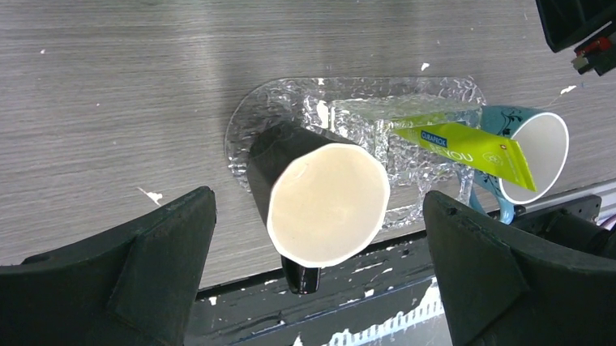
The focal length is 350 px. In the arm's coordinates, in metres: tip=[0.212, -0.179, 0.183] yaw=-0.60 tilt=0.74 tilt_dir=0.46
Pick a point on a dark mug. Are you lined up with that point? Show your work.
Dark mug: pixel (293, 152)
Spot straight below the gripper: (275, 159)
Offset right in the picture: about 0.011 m
Offset up in the picture: about 0.004 m
Picture right, in the arm's axes = (cos(yaw), sin(yaw)) = (cos(-0.60), sin(-0.60)) = (0.825, -0.565)
Picture up, in the arm's axes = (-sin(yaw), cos(yaw)) = (0.565, 0.825)
Move = offset right * picture right + offset up * picture up = 0.011 * (0.825, -0.565) + 0.004 * (0.565, 0.825) = (0.011, -0.003) m
Target = tip + move = (0.212, -0.179) + (0.011, -0.003) = (0.223, -0.182) m
Distance to move = sqrt(0.011^2 + (-0.003)^2) = 0.011 m
Lined up (within 0.02 m)? 0.011 < 0.02, so yes
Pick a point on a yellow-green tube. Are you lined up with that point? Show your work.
Yellow-green tube: pixel (467, 149)
Spot straight below the gripper: (275, 159)
Offset right in the picture: about 0.137 m
Offset up in the picture: about -0.004 m
Picture right, in the arm's axes = (cos(yaw), sin(yaw)) = (cos(-0.60), sin(-0.60)) = (0.825, -0.565)
Picture up, in the arm's axes = (-sin(yaw), cos(yaw)) = (0.565, 0.825)
Move = offset right * picture right + offset up * picture up = 0.137 * (0.825, -0.565) + (-0.004) * (0.565, 0.825) = (0.111, -0.081) m
Target = tip + move = (0.212, -0.179) + (0.111, -0.081) = (0.323, -0.260) m
Distance to move = sqrt(0.111^2 + (-0.081)^2) = 0.137 m
Lined up (within 0.02 m)? 0.137 >= 0.02, so no
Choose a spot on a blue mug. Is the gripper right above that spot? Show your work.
Blue mug: pixel (541, 147)
Spot straight below the gripper: (275, 159)
Offset right in the picture: about 0.256 m
Offset up in the picture: about -0.020 m (as if seen from straight overhead; perspective puts the point's pixel above the landing spot)
Picture right, in the arm's axes = (cos(yaw), sin(yaw)) = (cos(-0.60), sin(-0.60)) = (0.825, -0.565)
Picture up, in the arm's axes = (-sin(yaw), cos(yaw)) = (0.565, 0.825)
Move = offset right * picture right + offset up * picture up = 0.256 * (0.825, -0.565) + (-0.020) * (0.565, 0.825) = (0.200, -0.161) m
Target = tip + move = (0.212, -0.179) + (0.200, -0.161) = (0.412, -0.340) m
Distance to move = sqrt(0.200^2 + (-0.161)^2) = 0.257 m
Lined up (within 0.02 m)? 0.257 >= 0.02, so no
